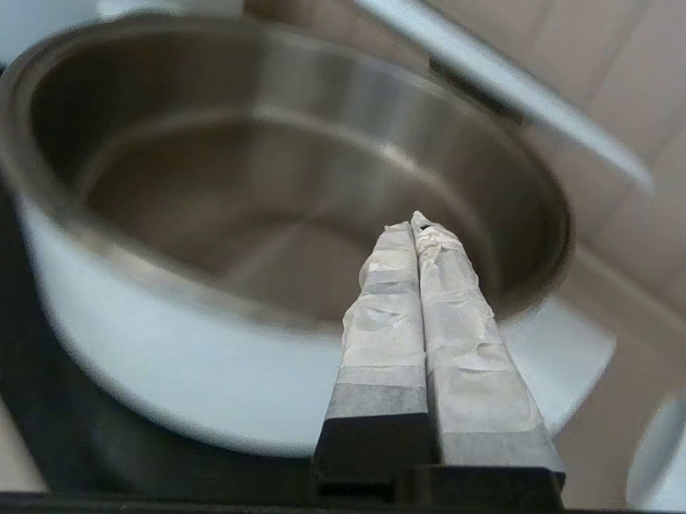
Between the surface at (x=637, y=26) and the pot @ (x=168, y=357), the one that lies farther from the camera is the surface at (x=637, y=26).
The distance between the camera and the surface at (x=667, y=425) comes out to 22 cm.
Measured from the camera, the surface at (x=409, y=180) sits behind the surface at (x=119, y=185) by 7 cm.
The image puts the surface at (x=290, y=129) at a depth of 42 cm.
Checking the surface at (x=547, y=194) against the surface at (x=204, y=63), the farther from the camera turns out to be the surface at (x=204, y=63).
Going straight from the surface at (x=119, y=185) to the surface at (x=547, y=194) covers 29 cm.
